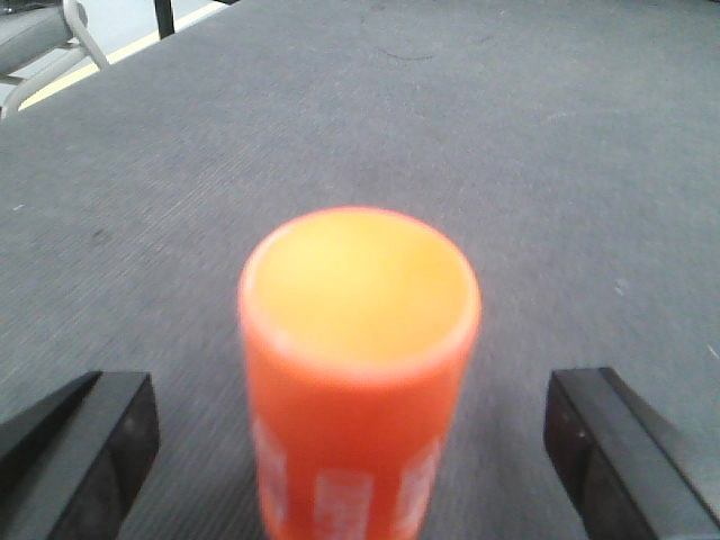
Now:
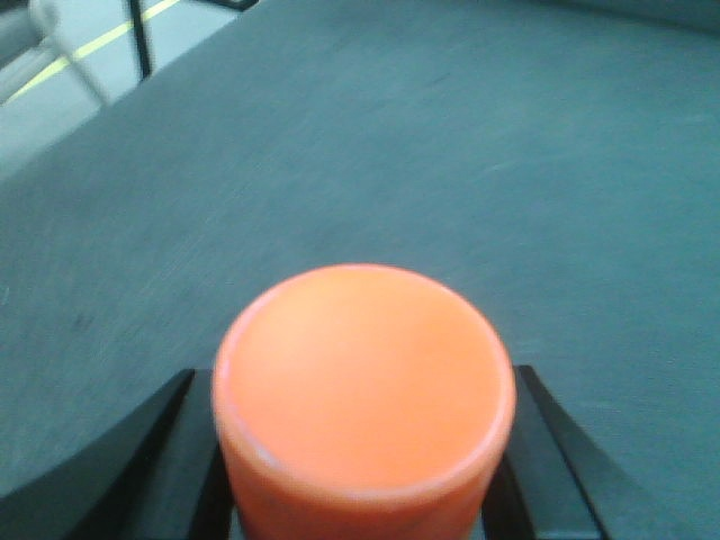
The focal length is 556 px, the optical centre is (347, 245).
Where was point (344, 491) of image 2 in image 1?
moved
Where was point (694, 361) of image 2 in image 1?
out of view
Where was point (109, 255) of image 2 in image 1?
[135, 176]
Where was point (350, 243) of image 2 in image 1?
[402, 175]
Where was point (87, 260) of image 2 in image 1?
[110, 179]
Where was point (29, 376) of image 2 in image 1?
[38, 284]
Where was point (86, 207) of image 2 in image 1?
[110, 132]
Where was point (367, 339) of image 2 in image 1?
moved
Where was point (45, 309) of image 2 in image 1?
[61, 222]
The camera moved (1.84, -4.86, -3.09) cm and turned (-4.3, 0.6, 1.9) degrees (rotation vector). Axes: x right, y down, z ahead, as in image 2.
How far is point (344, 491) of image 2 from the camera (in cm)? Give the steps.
Same point in image 1: it moved, so can't triangulate
Estimated depth ~ 7.0 cm
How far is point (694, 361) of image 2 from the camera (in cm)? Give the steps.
Same point in image 1: out of view, so can't triangulate
Estimated depth ~ 23.5 cm
